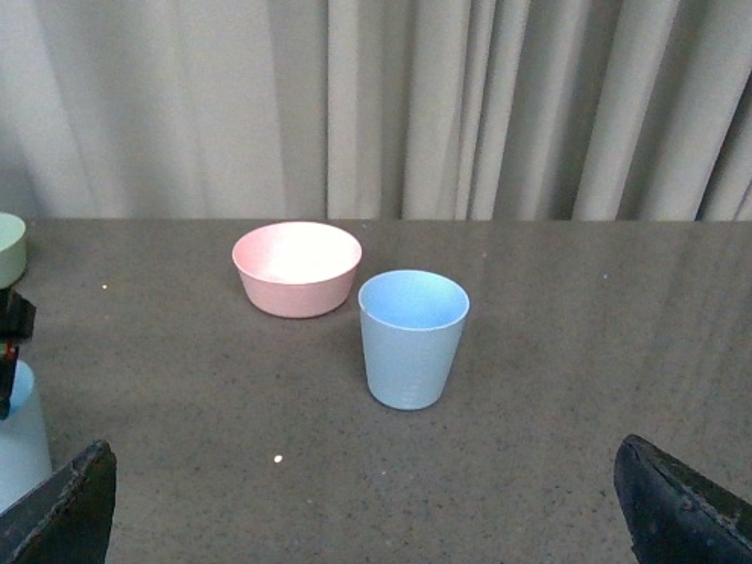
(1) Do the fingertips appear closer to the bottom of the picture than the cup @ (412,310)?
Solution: Yes.
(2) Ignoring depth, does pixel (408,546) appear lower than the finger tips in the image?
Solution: Yes.
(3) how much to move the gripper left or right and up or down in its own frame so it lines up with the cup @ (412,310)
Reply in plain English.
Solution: To center the cup @ (412,310) on the tool axis, the gripper moves 2.6 inches to the right and 6.2 inches down.
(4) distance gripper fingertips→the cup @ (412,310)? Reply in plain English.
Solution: The cup @ (412,310) lies roughly 14.5 inches from the fingertips.
